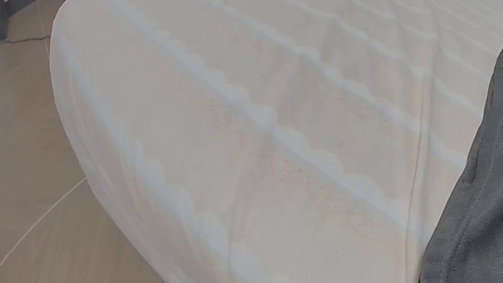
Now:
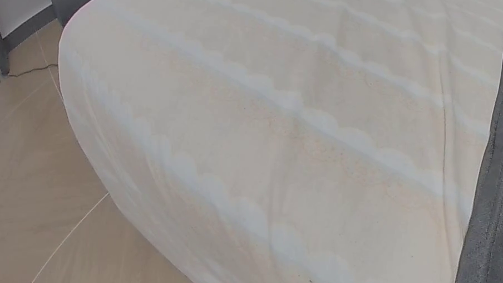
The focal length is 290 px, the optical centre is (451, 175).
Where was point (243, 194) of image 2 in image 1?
[208, 210]
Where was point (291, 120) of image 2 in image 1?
[263, 136]
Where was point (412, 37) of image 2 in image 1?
[399, 57]
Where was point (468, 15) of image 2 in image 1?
[460, 37]
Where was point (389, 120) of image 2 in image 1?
[362, 144]
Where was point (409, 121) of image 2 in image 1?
[382, 146]
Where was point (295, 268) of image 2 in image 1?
out of view
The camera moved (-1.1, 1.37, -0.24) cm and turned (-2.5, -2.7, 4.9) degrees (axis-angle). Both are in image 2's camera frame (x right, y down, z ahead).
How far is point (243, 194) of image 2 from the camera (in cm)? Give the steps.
Same point in image 1: (208, 210)
Lens distortion: too large to triangulate
Estimated depth ≈ 13.9 cm
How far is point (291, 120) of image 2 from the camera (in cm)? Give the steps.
Same point in image 1: (263, 136)
Lens distortion: too large to triangulate
Estimated depth ≈ 17.0 cm
